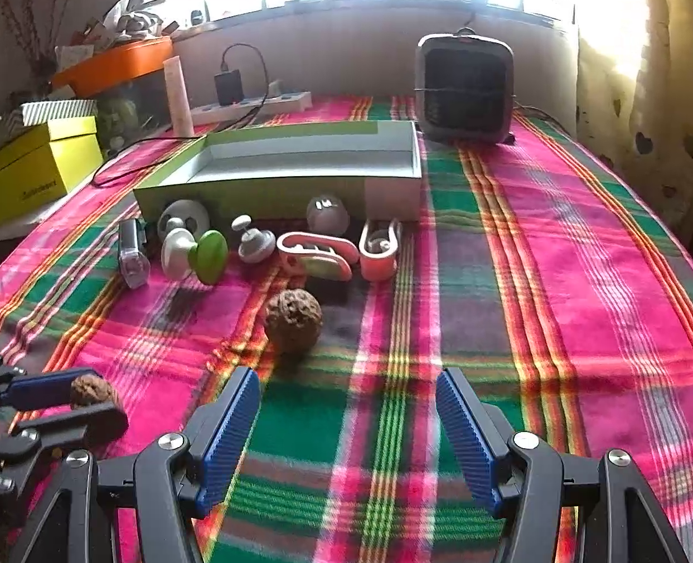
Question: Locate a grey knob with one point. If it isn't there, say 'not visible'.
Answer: (253, 241)

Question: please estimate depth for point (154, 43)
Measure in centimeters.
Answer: About 49.7cm.

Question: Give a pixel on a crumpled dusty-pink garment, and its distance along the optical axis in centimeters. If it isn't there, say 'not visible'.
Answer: not visible

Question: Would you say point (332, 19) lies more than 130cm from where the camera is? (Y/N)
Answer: N.

